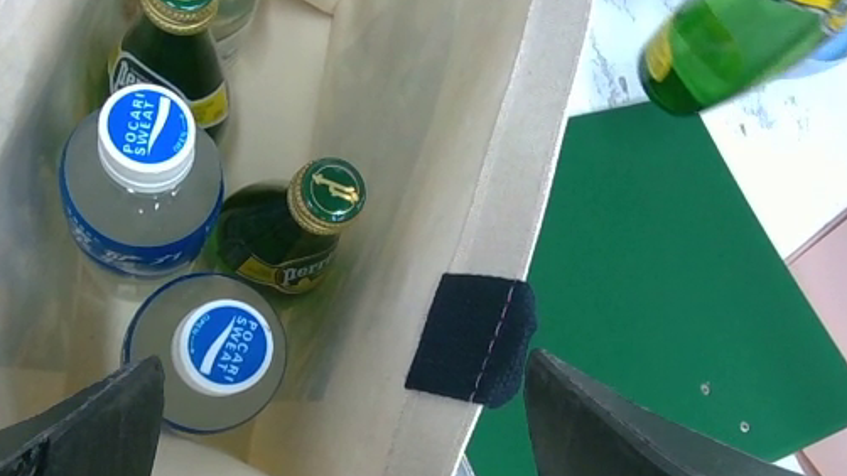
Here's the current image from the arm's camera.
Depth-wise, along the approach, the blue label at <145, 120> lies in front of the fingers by 0.092 m.
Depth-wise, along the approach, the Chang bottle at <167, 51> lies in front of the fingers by 0.163 m.
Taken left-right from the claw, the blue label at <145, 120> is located 0.062 m left.
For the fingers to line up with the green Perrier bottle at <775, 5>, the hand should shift 0.226 m right.
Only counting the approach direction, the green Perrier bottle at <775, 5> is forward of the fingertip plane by 0.253 m.
